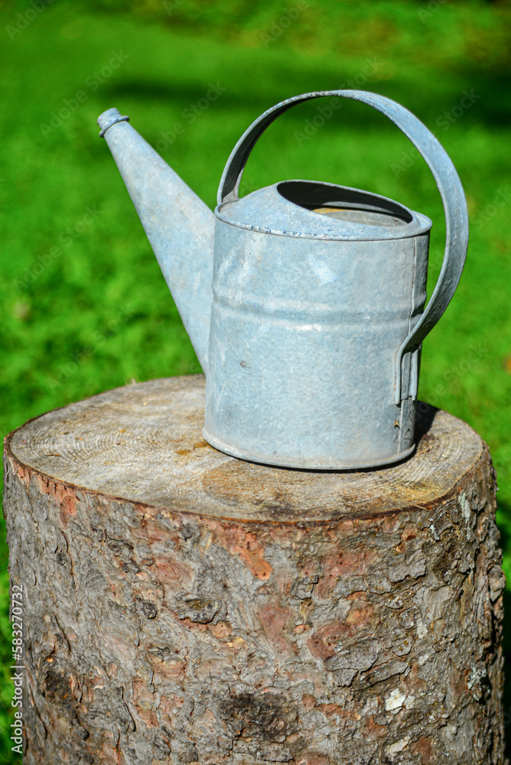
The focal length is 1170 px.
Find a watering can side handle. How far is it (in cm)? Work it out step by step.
Location: (440, 177)
Endpoints: (288, 99), (458, 281)
Apparent size = √((458 - 288)² + (281 - 99)²) = 249 px
True size ≈ 19.3 cm
Depth = focal length · true size / apparent size = 1170 · 19.3 / 249 = 90.7 cm
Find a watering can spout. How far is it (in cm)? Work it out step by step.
Location: (169, 226)
Endpoints: (114, 109), (206, 370)
Apparent size = √((206 - 114)² + (370 - 109)²) = 277 px
True size ≈ 25.1 cm
Depth = focal length · true size / apparent size = 1170 · 25.1 / 277 = 106.0 cm
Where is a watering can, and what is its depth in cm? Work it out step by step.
Location: (300, 298)
Endpoints: (113, 109), (395, 460)
Apparent size = √((395 - 113)² + (460 - 109)²) = 450 px
True size ≈ 37.1 cm
Depth = focal length · true size / apparent size = 1170 · 37.1 / 450 = 96.5 cm
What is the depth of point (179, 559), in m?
0.927
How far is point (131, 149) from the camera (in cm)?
106.2
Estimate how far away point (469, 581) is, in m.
0.997
